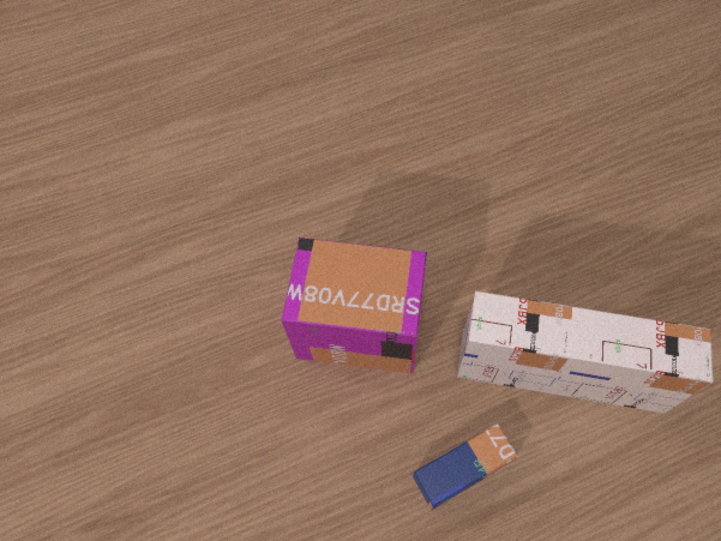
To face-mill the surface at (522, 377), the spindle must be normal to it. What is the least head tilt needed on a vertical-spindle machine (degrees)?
90°
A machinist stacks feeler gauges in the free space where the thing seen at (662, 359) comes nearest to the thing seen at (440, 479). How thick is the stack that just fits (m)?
0.027 m
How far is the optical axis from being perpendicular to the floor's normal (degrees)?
64°
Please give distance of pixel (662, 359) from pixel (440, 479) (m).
0.132 m
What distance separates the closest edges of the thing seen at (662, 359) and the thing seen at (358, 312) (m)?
0.027 m
